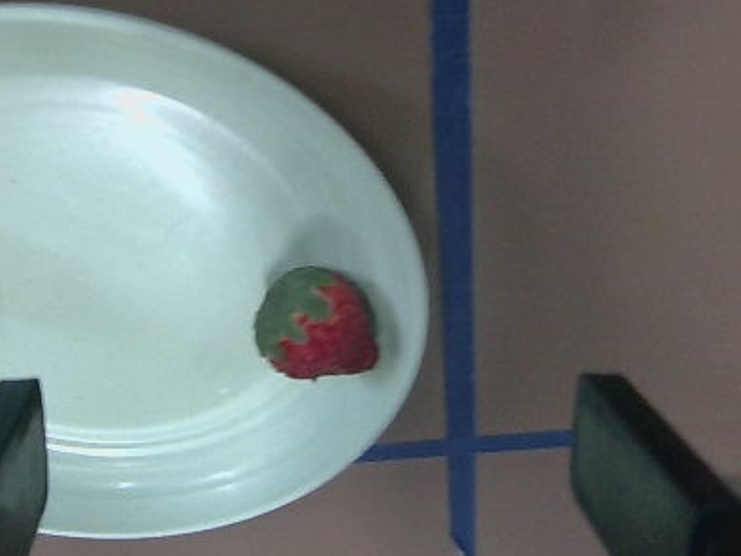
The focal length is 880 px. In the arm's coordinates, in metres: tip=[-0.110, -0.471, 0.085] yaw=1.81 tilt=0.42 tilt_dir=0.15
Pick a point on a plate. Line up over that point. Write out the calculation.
Plate: pixel (117, 181)
Going straight down, the gripper lands at: (305, 167)
Offset right in the image: about -0.049 m
Offset up in the image: about -0.011 m
Image right, in the arm's axes = (cos(yaw), sin(yaw)) = (cos(1.81), sin(1.81)) = (-0.237, 0.972)
Image up, in the arm's axes = (-sin(yaw), cos(yaw)) = (-0.972, -0.237)
Move = offset right * image right + offset up * image up = -0.049 * (-0.237, 0.972) + (-0.011) * (-0.972, -0.237) = (0.022, -0.045) m
Target = tip + move = (-0.110, -0.471) + (0.022, -0.045) = (-0.088, -0.516) m
Length of the move = sqrt(0.022^2 + (-0.045)^2) = 0.050 m
Lined up before moving (within 0.02 m)? 0.050 >= 0.02, so no
